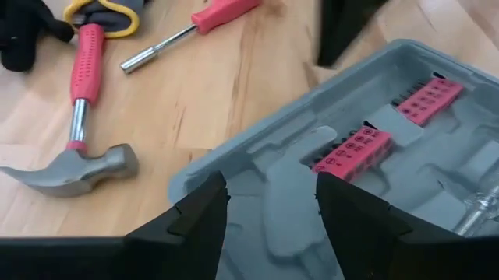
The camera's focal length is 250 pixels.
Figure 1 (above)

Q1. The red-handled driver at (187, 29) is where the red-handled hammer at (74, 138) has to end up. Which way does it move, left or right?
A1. right

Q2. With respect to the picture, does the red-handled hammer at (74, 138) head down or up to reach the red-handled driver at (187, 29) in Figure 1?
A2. up

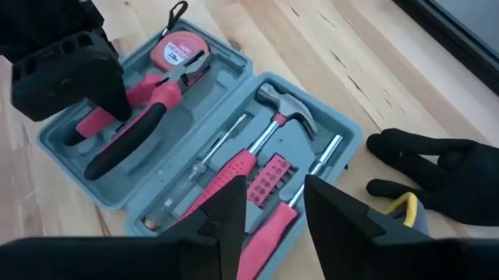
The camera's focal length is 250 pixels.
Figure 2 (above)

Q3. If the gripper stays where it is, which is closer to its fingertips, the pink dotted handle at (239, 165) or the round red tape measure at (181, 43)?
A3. the pink dotted handle

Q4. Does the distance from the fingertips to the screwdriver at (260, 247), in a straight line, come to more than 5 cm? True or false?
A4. true

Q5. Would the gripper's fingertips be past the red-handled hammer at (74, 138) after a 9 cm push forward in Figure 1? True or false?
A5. true

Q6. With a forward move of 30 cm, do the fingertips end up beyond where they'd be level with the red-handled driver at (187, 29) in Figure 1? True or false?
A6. true

